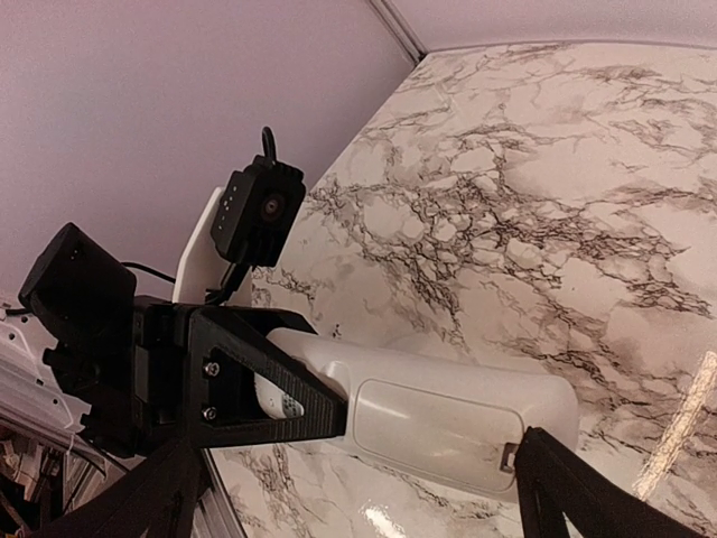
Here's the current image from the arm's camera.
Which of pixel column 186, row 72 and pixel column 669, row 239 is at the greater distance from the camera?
Pixel column 186, row 72.

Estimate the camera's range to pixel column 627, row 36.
346 millimetres.

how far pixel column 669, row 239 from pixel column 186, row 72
634 millimetres.

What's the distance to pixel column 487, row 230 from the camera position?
342 millimetres.

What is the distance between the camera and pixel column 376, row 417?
128 millimetres.

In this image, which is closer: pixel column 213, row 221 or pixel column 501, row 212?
Pixel column 213, row 221.

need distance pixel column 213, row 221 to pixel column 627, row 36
531 millimetres.

